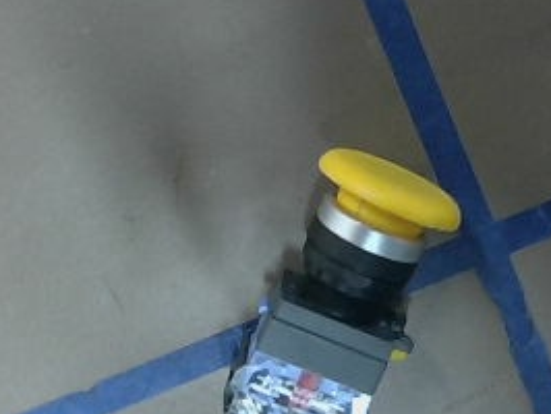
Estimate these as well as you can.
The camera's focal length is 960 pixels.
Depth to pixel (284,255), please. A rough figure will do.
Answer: 27 centimetres.
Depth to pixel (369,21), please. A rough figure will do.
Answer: 25 centimetres.
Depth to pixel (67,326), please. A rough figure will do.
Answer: 27 centimetres.
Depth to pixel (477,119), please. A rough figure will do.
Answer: 26 centimetres.
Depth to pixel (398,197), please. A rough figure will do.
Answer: 23 centimetres.
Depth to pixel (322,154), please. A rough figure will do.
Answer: 26 centimetres.
